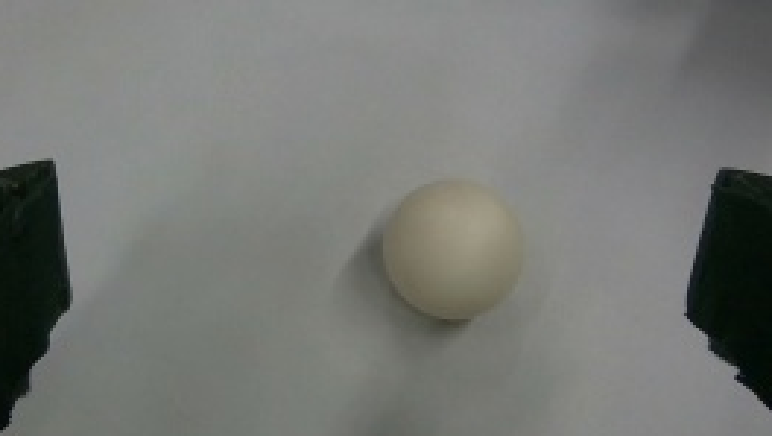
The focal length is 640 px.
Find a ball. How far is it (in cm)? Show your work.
Position in the image: (454, 250)
Edges: (451, 179), (451, 320)
Size in the image = 320 - 179 = 141 px
True size ~ 3.9 cm
Distance from the camera = focal length * true size / size in the image = 640 * 3.9 / 141 = 17.7 cm
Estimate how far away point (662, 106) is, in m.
0.24
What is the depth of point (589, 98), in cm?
24.6
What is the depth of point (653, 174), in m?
0.23
